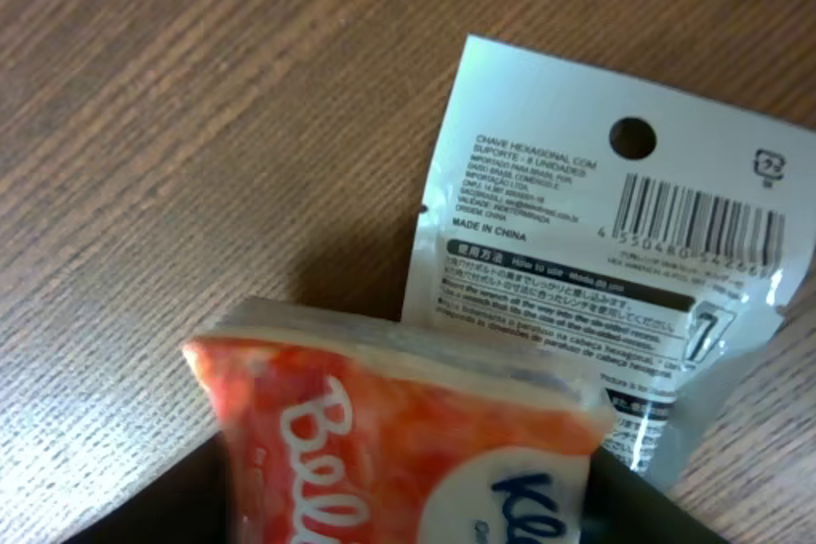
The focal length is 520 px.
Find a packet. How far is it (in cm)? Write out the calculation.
Position in the image: (616, 234)
Edges: (420, 215), (779, 322)
Apparent size = √((779 − 420)² + (322 − 215)²) = 375 px
Actual size ≈ 8.3 cm
Distance from the camera = focal length × actual size / apparent size = 520 × 8.3 / 375 = 11.5 cm
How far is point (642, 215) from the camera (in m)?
0.11
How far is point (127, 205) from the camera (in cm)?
12.4
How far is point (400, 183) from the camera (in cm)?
12.1
